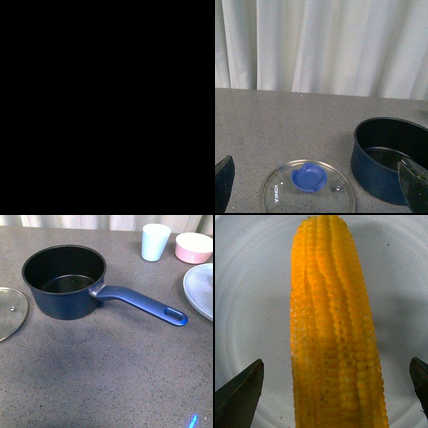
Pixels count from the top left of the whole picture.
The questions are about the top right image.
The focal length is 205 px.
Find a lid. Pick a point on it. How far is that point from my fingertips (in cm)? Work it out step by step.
Where the fingertips would meet: at (313, 164), depth: about 10.2 cm
Lid: at (307, 200), depth: about 35.3 cm
Forward = object depth - fingertip depth = 35.3 - 10.2 = 25.1 cm
Right of the fingertips: about 1.3 cm
Down from the fingertips: about 11.6 cm
Distance = sqrt(forward^2 + right^2 + down^2) = sqrt(25.1^2 + 1.3^2 + 11.6^2) = 27.7 cm
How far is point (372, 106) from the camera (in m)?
0.662
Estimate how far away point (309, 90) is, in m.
0.739
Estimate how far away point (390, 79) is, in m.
0.682
